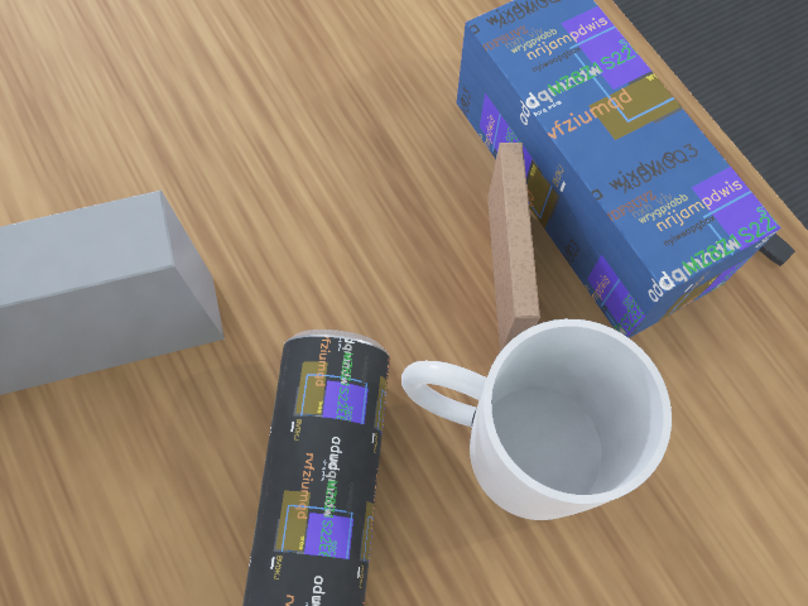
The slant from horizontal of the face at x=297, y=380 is 32°.
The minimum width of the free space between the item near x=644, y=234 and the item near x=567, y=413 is 4.0 centimeters.
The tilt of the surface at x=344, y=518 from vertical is 55°.
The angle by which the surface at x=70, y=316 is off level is 90°.
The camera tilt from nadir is 21°.
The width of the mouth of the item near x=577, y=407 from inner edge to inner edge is 6.7 centimeters.
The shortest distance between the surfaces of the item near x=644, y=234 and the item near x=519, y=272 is 0.7 centimeters.
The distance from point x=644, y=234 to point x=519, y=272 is 6.0 centimeters.
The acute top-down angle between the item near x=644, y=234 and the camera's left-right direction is 61°.
